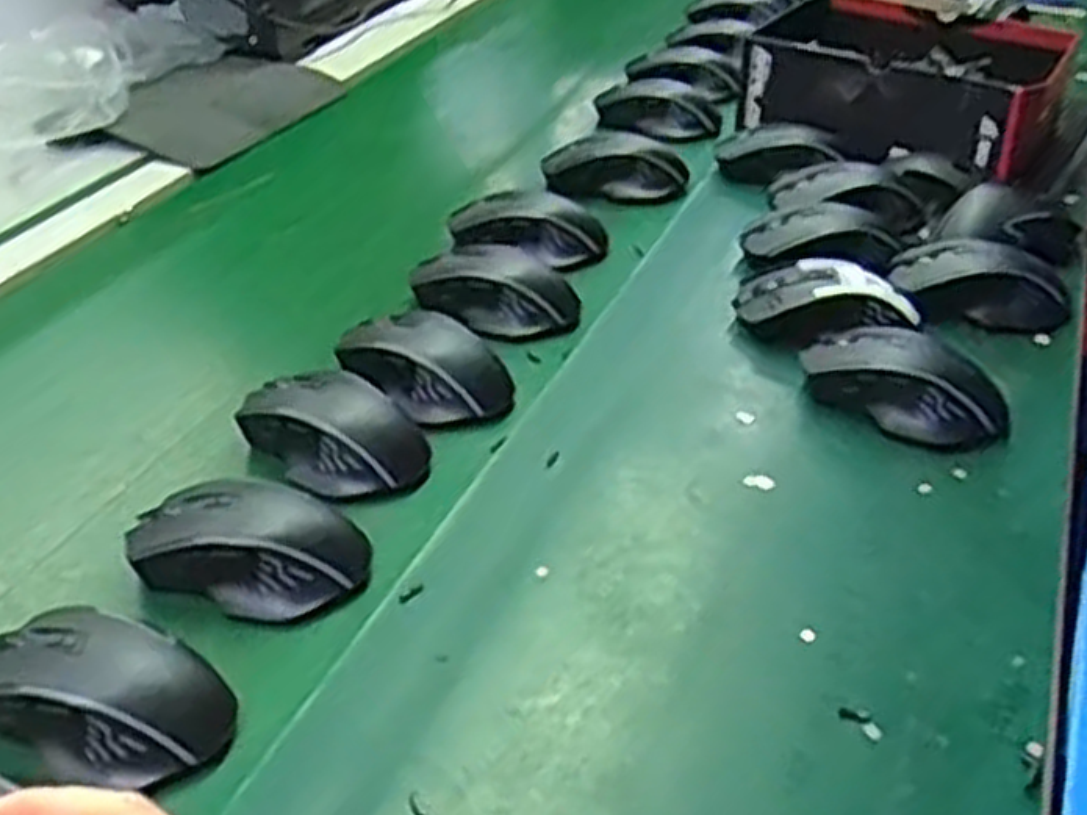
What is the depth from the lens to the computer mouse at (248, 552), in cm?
59.3
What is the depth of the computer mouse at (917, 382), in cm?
70.5
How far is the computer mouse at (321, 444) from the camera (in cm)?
67.7
